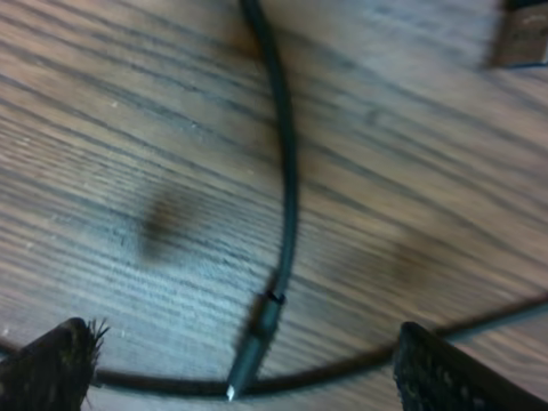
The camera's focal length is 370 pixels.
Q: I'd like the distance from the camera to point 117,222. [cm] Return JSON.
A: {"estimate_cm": 10.9}
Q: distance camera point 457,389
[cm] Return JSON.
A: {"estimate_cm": 7.1}
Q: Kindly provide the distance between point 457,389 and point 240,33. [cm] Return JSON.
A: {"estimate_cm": 9.1}
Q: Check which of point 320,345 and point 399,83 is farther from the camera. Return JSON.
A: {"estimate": "point 320,345"}
